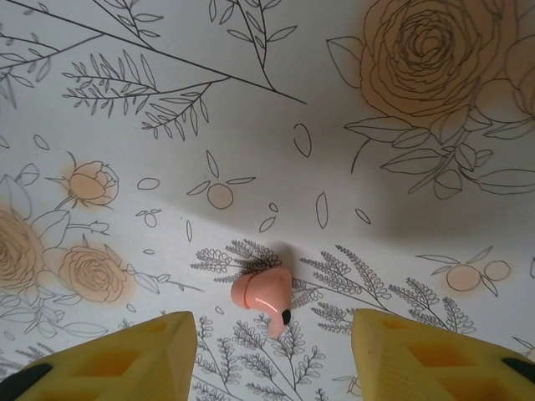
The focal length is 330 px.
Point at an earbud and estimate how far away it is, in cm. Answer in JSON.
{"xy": [264, 291], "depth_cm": 11.1}
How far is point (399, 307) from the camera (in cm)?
12.1
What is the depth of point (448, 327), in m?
0.122
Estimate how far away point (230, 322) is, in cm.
13.2
